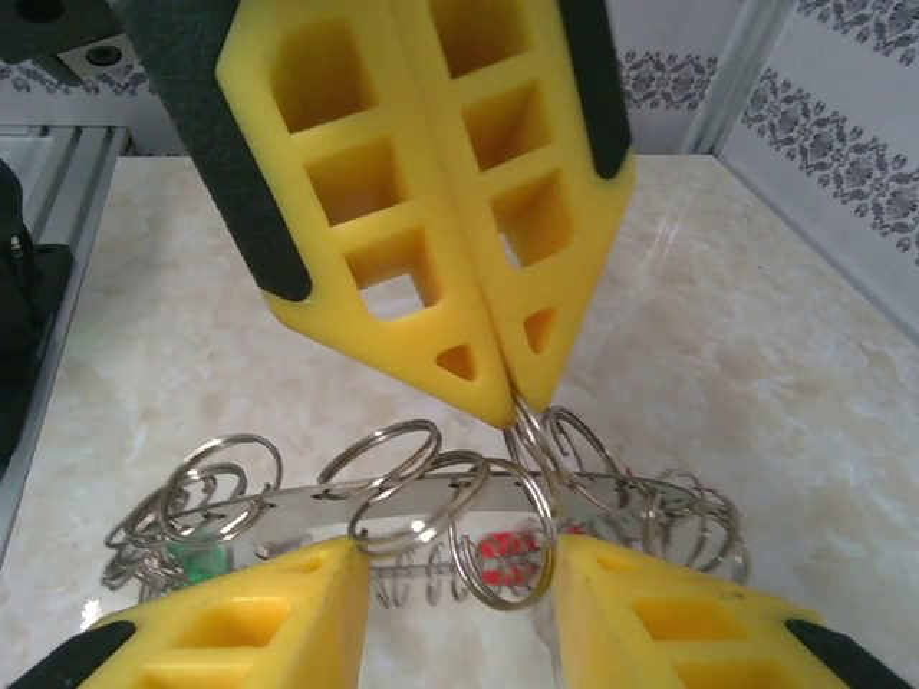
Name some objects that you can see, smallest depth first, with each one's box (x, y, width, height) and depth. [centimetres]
black plastic part: [115, 0, 197, 301], 5.7 cm
black plastic part: [557, 0, 75, 179], 6.7 cm

